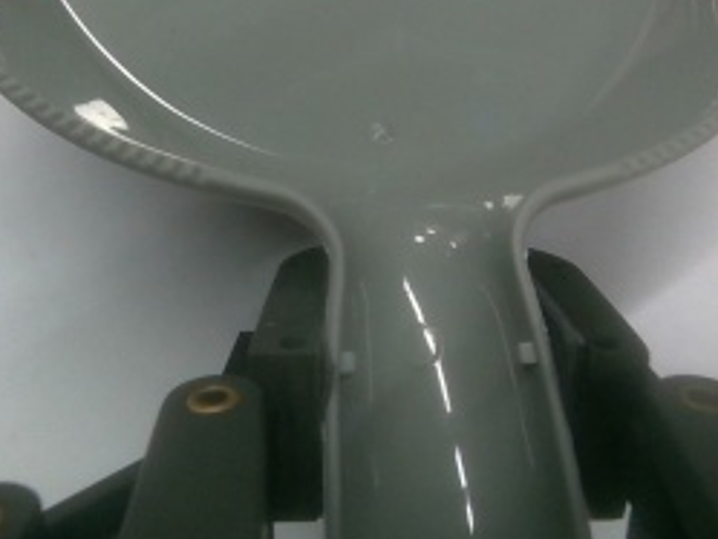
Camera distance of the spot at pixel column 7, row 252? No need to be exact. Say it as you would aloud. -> Fourteen centimetres.
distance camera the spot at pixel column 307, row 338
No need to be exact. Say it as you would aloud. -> Eight centimetres.
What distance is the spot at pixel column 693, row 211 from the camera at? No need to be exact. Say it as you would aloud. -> Sixteen centimetres.
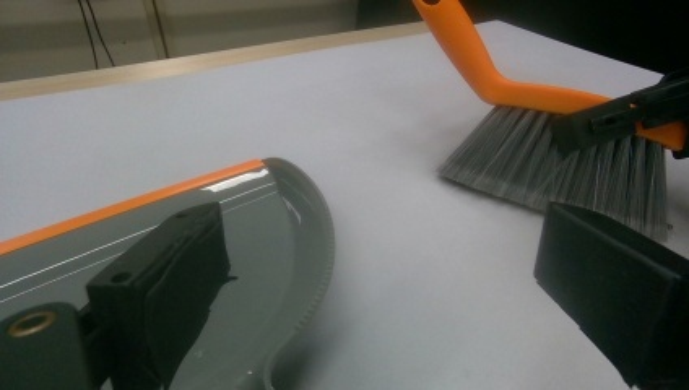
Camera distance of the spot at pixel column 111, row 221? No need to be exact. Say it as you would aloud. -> Twenty centimetres.
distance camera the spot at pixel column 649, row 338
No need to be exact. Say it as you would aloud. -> Six centimetres.
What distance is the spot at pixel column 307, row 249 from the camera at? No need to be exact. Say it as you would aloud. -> Nineteen centimetres.
